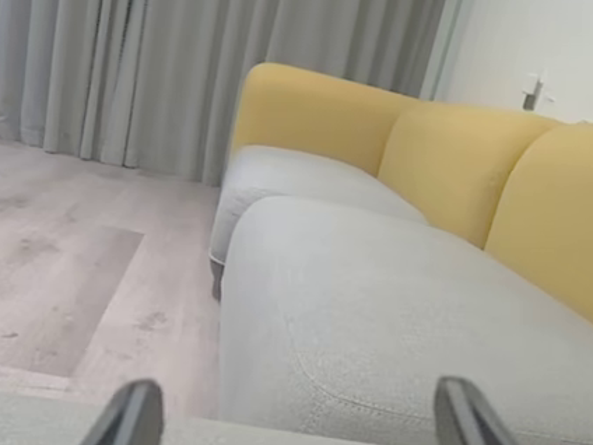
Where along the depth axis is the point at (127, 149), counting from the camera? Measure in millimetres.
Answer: 3653 millimetres.
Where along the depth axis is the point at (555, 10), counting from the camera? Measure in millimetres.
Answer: 2393 millimetres.
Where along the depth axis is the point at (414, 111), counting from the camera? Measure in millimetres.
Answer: 2690 millimetres.
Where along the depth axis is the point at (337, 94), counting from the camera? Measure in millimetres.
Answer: 2855 millimetres.
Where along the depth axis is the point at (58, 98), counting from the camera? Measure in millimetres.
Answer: 3553 millimetres.
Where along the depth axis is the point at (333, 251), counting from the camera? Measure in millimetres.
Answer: 1047 millimetres.
